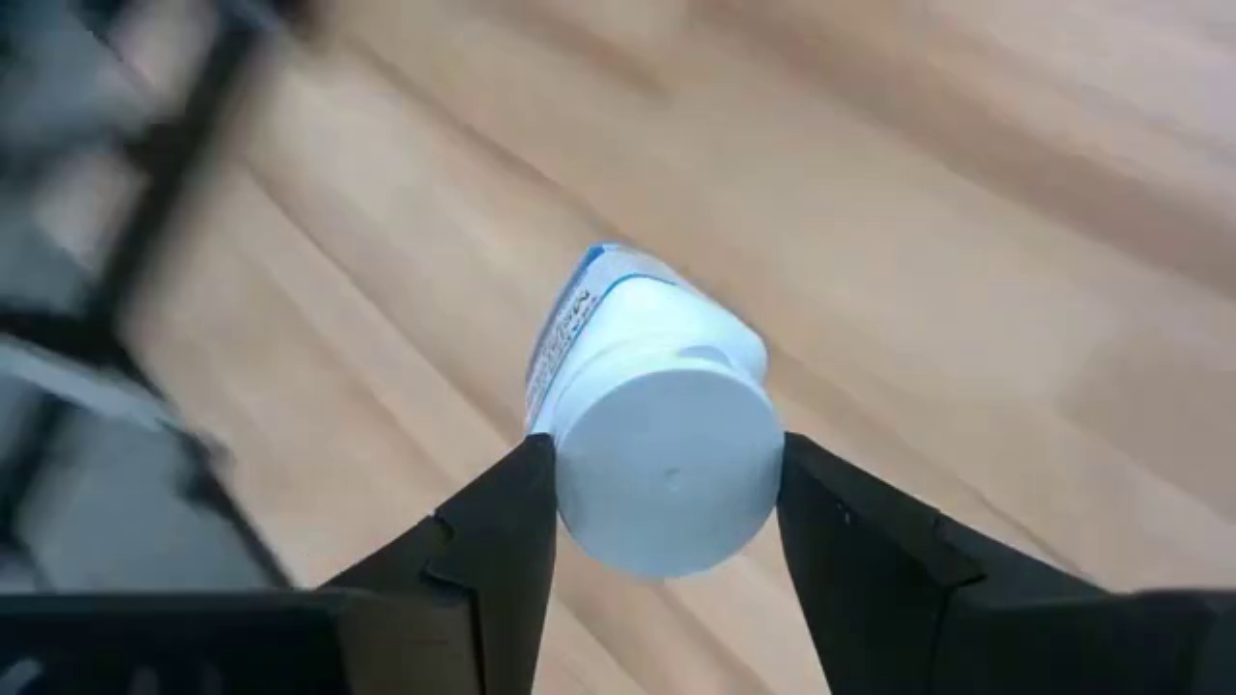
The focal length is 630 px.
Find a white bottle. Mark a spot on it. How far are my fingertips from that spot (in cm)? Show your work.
Where the fingertips would meet: pixel (674, 458), depth: about 10.9 cm
White bottle: pixel (649, 404), depth: about 9.9 cm
Ahead = object depth - fingertip depth = 9.9 - 10.9 = -1.0 cm
Right of the fingertips: about -0.5 cm
Down from the fingertips: about -1.0 cm
Straight-line distance = sqrt(ahead^2 + right^2 + down^2) = sqrt((-1.0)^2 + (-0.5)^2 + (-1.0)^2) = 1.5 cm
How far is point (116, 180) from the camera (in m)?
0.58
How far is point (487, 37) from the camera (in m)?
0.42
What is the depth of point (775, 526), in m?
0.31
